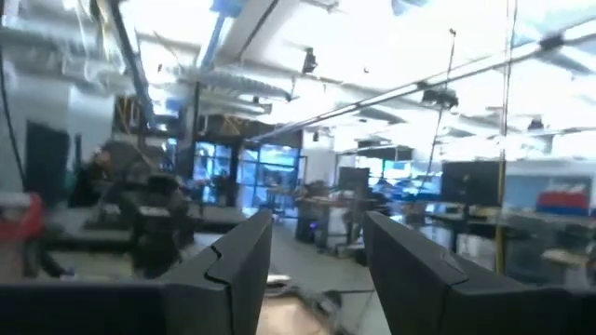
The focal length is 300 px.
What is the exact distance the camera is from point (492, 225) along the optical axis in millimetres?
2374

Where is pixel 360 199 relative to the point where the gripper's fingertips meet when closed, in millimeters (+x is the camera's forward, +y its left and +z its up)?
(4792, -1045, -477)

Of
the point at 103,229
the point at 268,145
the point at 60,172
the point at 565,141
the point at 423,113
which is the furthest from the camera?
the point at 268,145

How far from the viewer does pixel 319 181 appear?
5232 millimetres

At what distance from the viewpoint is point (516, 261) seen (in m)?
2.53

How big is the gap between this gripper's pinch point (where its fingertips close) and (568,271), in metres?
2.89

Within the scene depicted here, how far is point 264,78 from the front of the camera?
4703 mm

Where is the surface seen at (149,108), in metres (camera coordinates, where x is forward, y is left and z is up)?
(4.302, 2.093, 0.868)

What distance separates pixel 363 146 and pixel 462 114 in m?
1.59

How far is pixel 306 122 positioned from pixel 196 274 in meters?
5.35

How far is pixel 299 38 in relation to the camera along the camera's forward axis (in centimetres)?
387.7

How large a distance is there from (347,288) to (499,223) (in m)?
1.67

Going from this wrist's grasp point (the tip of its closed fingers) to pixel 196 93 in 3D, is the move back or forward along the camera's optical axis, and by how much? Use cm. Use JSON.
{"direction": "forward", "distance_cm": 104.9}

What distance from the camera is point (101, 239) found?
1022 mm

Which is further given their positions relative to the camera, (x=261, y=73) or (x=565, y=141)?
(x=261, y=73)

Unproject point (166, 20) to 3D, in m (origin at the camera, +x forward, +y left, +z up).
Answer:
(3.499, 1.511, 1.741)

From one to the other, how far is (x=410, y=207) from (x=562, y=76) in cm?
250.1

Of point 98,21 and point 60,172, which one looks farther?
point 60,172

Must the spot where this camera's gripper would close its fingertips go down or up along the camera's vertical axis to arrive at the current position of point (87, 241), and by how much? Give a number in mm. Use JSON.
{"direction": "down", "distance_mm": 225}

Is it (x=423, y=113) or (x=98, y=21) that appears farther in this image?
(x=423, y=113)

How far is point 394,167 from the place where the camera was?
16.008ft

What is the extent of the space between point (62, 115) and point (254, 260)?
5270 mm

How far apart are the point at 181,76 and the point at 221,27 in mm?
1109

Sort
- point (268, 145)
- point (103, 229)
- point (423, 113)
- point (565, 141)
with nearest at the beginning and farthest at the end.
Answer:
point (103, 229) < point (565, 141) < point (423, 113) < point (268, 145)

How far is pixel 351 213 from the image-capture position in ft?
16.10

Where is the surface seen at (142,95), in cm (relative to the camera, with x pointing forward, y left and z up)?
(425.4, 216.3, 104.4)

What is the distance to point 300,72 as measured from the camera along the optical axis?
15.051 feet
